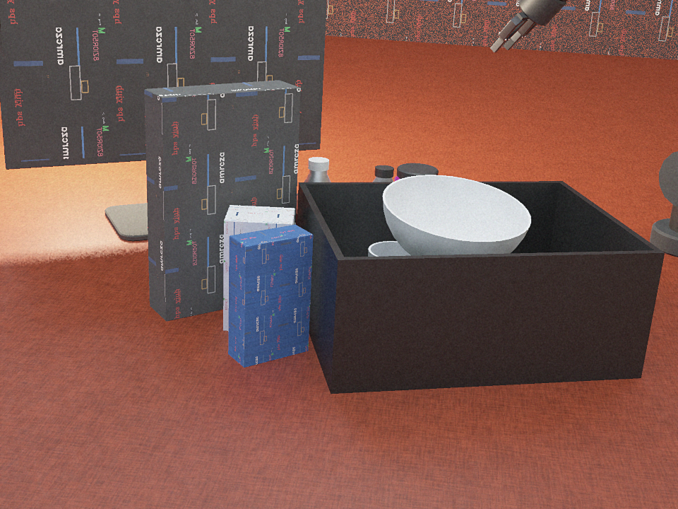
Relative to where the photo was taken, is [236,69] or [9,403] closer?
[9,403]

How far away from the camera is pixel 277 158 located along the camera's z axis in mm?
1264

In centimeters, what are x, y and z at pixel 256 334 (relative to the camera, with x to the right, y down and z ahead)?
(-10.1, 9.8, 113.3)

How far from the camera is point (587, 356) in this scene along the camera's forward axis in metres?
1.140

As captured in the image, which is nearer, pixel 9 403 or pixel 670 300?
pixel 9 403

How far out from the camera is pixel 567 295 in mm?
1102

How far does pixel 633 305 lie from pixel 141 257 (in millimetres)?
756

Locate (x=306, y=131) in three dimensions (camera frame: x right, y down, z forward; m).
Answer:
(-0.059, -0.223, 1.679)

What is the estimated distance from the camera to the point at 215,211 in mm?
1237

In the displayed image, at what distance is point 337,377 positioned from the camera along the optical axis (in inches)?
42.68

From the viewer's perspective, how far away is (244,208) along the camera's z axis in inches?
48.32

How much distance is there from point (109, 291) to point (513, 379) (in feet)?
1.942

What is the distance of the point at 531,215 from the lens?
4.534 feet

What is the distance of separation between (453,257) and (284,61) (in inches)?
27.27

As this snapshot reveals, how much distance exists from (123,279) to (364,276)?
0.486m

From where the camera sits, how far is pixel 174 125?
116.3 cm

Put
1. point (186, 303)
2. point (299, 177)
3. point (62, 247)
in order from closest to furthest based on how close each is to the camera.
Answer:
1. point (186, 303)
2. point (62, 247)
3. point (299, 177)
